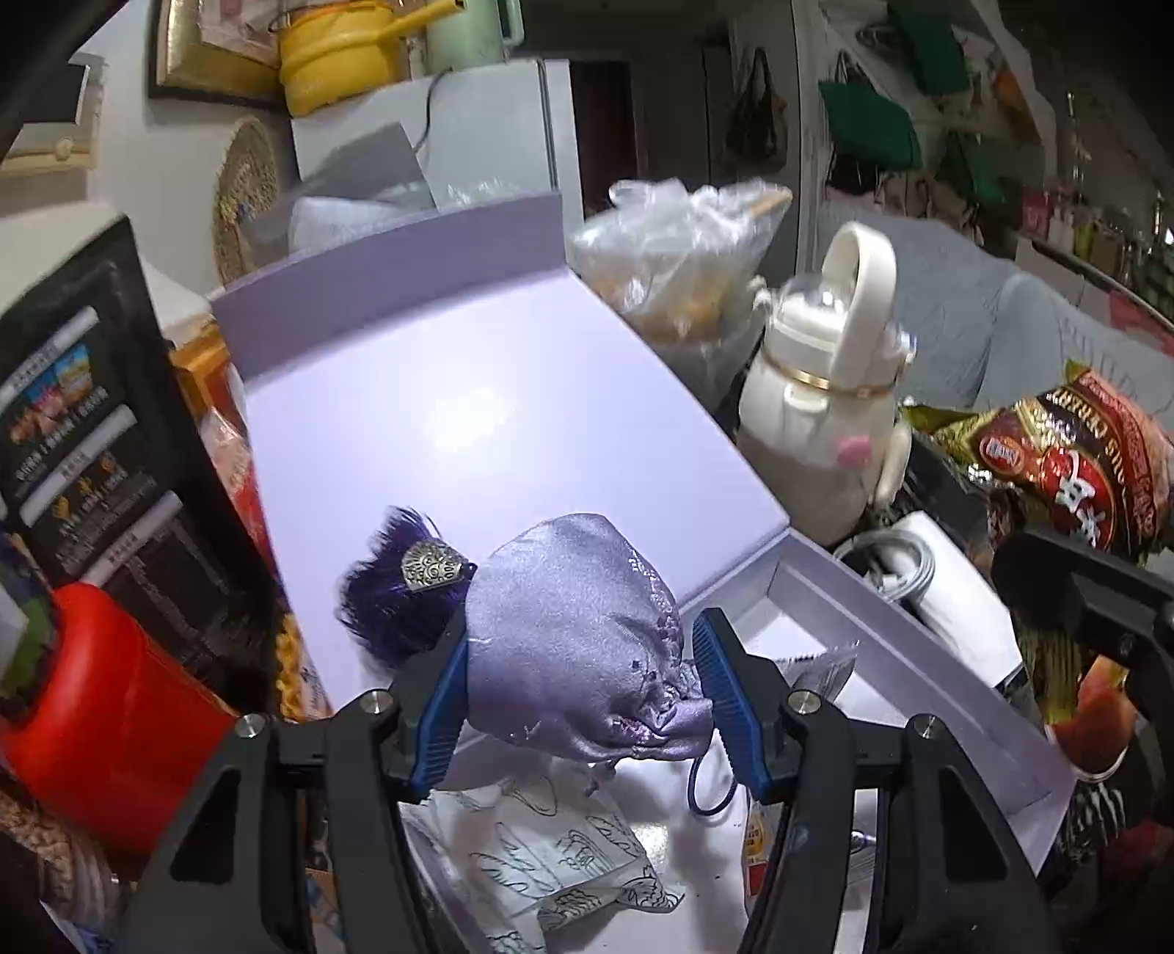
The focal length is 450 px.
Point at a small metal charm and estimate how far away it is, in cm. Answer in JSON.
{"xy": [430, 564], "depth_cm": 12.5}
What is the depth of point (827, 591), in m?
0.203
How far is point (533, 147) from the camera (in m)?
0.621
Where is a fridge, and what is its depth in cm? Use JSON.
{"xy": [503, 124], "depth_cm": 57.7}
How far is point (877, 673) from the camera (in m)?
0.186
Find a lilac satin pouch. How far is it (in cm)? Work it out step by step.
Location: (577, 641)
Endpoints: (468, 641), (683, 635)
Apparent span = √((683 - 468)² + (641 - 635)²) = 215 px
Real span ≈ 5.0 cm
Distance = focal length × real span / apparent span = 450 × 5.0 / 215 = 10.5 cm
